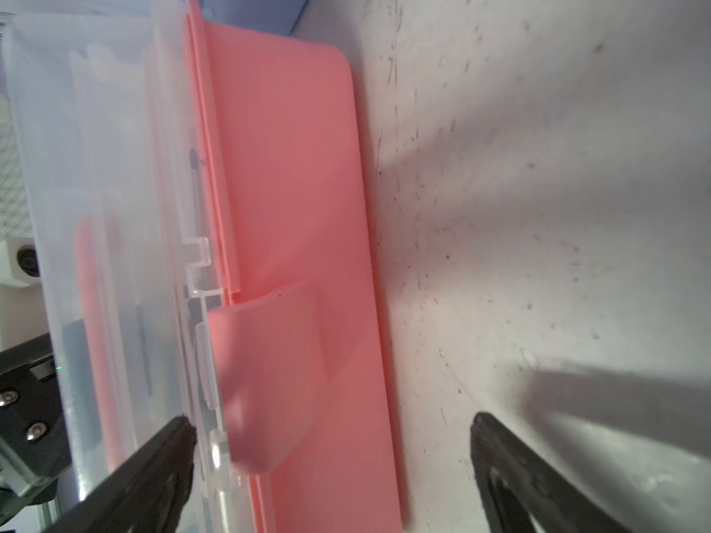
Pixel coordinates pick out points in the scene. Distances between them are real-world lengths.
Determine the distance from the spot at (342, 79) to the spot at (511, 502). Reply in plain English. About 15.4 centimetres.
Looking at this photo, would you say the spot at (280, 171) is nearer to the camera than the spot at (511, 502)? No
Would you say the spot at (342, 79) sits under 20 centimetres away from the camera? Yes
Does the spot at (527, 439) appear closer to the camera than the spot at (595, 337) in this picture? No
